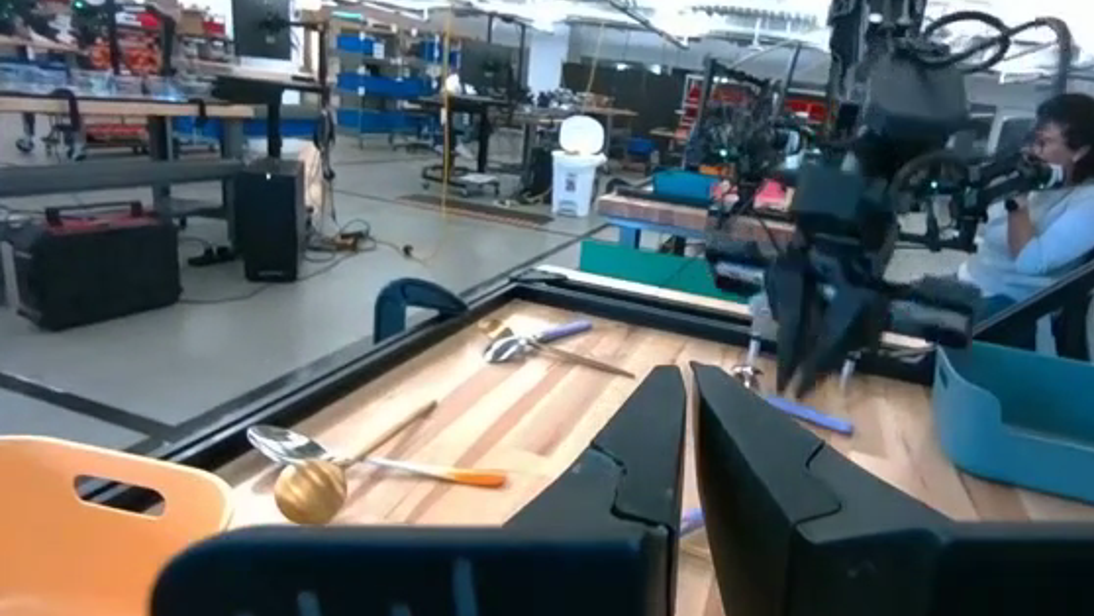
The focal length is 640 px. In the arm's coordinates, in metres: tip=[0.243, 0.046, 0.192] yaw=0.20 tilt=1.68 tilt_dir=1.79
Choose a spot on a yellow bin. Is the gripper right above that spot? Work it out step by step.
Yellow bin: at (85, 552)
Spot straight below the gripper: below the picture
Error right in the picture ≈ -0.239 m
Error up in the picture ≈ 0.146 m
Picture right, in the arm's axes = (cos(yaw), sin(yaw)) = (cos(0.20), sin(0.20)) = (0.980, 0.199)
Picture up, in the arm's axes = (-sin(yaw), cos(yaw)) = (-0.199, 0.980)
Move = error right × picture right + error up × picture up = -0.239 × (0.980, 0.199) + 0.146 × (-0.199, 0.980) = (-0.263, 0.096) m
New position = tip + move = (0.243, 0.046) + (-0.263, 0.096) = (-0.020, 0.142) m
Distance to move = √((-0.263)² + 0.096²) = 0.280 m
Lined up (within 0.02 m)? 0.280 ≥ 0.02, so no
